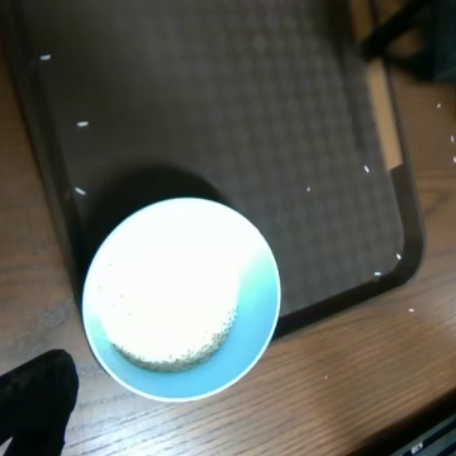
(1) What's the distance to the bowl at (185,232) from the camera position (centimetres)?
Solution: The camera is 27 cm from the bowl at (185,232).
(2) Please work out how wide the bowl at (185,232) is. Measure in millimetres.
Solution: The bowl at (185,232): about 119 mm.
